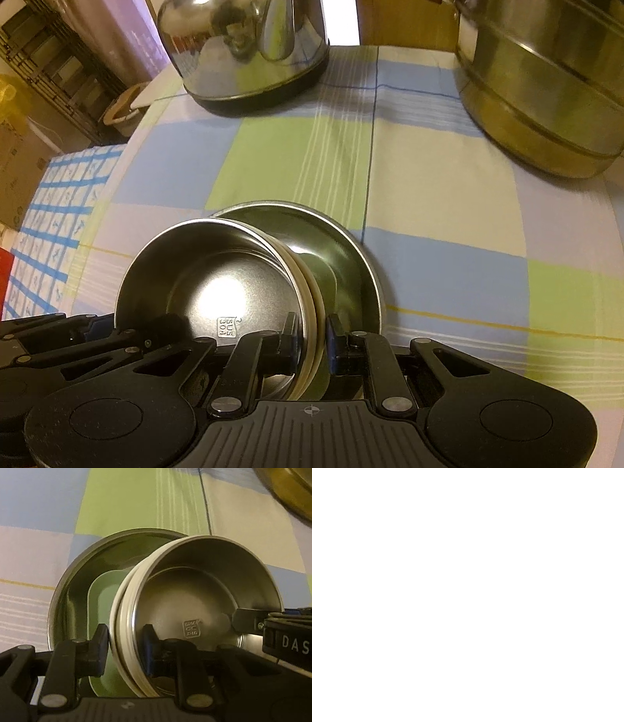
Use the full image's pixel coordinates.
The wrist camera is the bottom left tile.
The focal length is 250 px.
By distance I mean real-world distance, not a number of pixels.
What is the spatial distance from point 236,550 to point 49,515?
224 mm

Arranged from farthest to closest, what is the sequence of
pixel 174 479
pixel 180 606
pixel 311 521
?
pixel 311 521
pixel 174 479
pixel 180 606

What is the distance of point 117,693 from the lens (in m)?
0.221

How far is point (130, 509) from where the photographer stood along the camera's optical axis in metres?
0.304

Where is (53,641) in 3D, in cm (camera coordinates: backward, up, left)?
(-19.4, -4.1, 8.5)

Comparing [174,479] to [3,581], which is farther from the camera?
[174,479]

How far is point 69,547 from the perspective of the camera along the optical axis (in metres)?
0.265

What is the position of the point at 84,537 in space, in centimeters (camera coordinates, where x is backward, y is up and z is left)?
(-27.4, 6.7, 8.2)

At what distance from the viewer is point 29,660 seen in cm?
8.5

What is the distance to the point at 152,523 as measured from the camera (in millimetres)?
306

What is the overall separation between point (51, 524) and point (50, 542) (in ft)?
0.081

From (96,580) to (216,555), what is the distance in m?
0.126

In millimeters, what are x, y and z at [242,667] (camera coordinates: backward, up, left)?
(-82, -26, -31)

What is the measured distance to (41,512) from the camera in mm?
270

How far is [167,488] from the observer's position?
0.333 meters

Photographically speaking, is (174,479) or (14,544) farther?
(174,479)

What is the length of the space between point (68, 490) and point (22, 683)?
0.929 ft

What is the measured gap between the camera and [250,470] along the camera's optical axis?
1.313 feet

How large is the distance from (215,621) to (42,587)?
175 mm

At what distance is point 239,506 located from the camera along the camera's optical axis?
1.164ft

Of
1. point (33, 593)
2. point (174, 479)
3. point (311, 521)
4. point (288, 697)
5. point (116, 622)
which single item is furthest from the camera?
point (311, 521)

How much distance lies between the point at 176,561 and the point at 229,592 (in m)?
0.050

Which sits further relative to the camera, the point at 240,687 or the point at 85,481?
the point at 85,481
